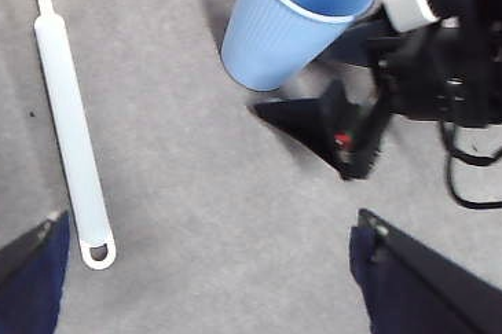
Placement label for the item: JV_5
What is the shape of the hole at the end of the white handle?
The hole is rounded, forming a loop at the end of the handle.
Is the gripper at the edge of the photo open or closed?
The gripper is open.
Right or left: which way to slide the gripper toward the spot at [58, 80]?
left
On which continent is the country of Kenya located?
Kenya is located in Africa.
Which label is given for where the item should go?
The item should go to the place labelled JV_5.
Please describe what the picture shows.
The picture shows a grey surface with a light blue cup, a long white handle with a loop at its end, and a black robotic arm, viewed from between two dark gripper fingers.
